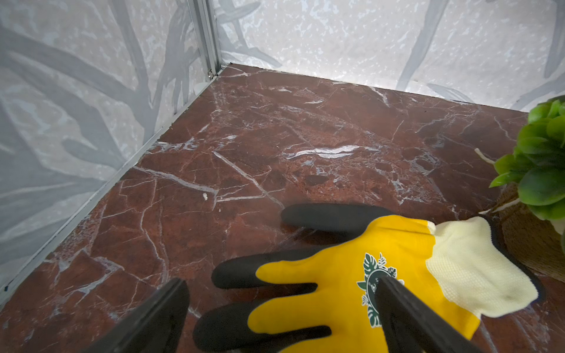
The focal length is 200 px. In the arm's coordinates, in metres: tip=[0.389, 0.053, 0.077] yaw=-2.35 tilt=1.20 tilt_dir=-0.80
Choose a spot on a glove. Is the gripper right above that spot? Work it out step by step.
Glove: pixel (448, 260)
Where the gripper would land: (279, 303)
Gap right in the image ≈ 0.133 m
Gap up in the image ≈ 0.030 m
Image right, in the arm's axes = (cos(yaw), sin(yaw)) = (cos(-2.35), sin(-2.35)) = (-0.703, -0.711)
Image up, in the arm's axes = (-sin(yaw), cos(yaw)) = (0.711, -0.703)
Move = gap right × image right + gap up × image up = 0.133 × (-0.703, -0.711) + 0.030 × (0.711, -0.703) = (-0.072, -0.116) m
Target = tip + move = (0.389, 0.053) + (-0.072, -0.116) = (0.317, -0.063) m
Length of the move = √((-0.072)² + (-0.116)²) = 0.137 m
Lined up (within 0.02 m)? 0.137 ≥ 0.02, so no
